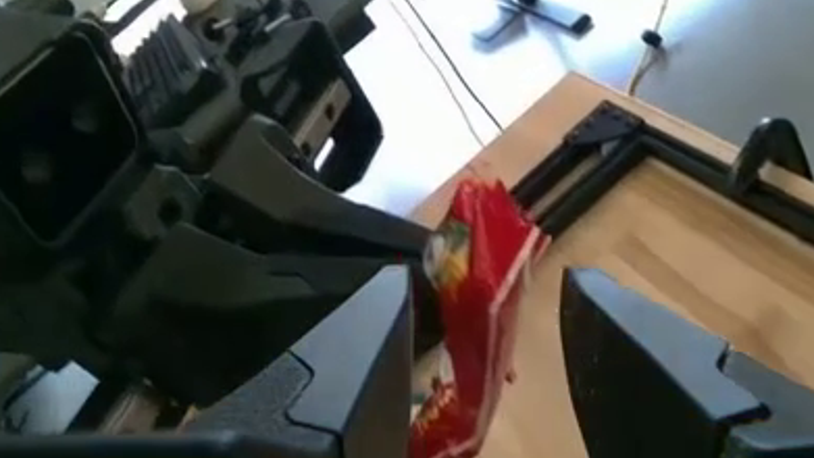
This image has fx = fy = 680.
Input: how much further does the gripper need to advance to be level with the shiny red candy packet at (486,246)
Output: Around 1.0 cm.
